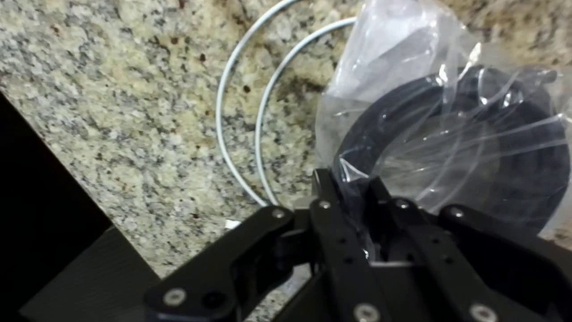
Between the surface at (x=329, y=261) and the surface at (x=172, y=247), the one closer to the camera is the surface at (x=329, y=261).
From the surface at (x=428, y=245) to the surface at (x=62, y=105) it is 26.2 cm.
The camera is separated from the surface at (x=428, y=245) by 9.6 cm.
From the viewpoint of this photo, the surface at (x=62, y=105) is 24.2 cm away.
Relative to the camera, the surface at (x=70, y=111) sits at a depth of 24.2 cm.
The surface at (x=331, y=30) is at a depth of 18.6 cm.
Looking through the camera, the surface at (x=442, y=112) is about 16.8 cm away.
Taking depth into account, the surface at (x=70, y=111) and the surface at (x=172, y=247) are 13.3 cm apart.
